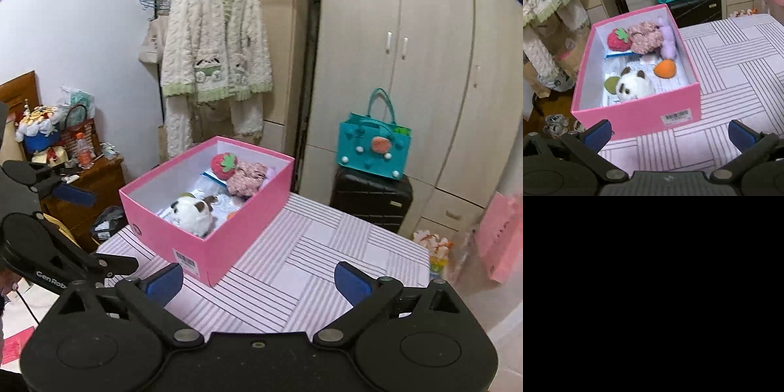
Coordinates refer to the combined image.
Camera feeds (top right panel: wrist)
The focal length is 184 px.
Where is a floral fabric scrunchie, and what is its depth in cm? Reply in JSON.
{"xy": [645, 37], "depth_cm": 41.4}
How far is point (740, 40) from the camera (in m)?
0.47
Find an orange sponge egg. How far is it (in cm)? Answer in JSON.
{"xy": [664, 69], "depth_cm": 40.2}
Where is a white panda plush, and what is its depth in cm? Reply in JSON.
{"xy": [633, 86], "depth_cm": 32.6}
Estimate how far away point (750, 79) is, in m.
0.38
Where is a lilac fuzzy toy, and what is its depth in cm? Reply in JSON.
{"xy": [668, 39], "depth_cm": 41.9}
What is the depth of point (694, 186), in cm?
5.2
